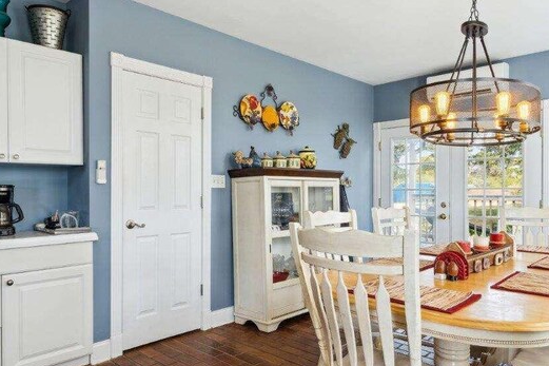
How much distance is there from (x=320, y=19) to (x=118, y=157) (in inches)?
73.9

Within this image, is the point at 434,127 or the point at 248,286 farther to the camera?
the point at 248,286

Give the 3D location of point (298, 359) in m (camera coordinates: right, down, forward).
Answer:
(0.16, 1.19, 2.84)

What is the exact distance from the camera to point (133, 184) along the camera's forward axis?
118 inches

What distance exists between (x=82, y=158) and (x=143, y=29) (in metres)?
1.05

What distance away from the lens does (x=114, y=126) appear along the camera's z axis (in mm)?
2882

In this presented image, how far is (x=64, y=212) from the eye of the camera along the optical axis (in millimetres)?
2983

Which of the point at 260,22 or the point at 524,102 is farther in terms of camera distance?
the point at 260,22

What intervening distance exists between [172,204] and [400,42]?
2490 millimetres

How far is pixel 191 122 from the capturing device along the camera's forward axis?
3343 mm

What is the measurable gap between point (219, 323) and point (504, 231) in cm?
226

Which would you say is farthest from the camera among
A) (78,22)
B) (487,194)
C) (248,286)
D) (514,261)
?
(487,194)

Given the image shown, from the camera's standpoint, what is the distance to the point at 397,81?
5.19 m

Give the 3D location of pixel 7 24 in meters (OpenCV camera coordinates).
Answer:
(-1.68, -0.99, 2.63)

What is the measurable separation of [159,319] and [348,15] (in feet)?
8.89

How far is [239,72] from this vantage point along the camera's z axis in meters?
3.74

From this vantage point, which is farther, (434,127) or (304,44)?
(304,44)

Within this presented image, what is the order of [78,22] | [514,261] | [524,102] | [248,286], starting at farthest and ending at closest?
[248,286] > [78,22] > [514,261] > [524,102]

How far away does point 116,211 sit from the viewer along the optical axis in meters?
2.88

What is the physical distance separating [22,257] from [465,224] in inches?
164

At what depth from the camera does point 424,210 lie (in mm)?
4969

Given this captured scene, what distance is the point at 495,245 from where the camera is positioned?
8.34 ft

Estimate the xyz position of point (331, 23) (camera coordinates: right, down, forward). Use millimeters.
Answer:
(458, -1284, 3446)
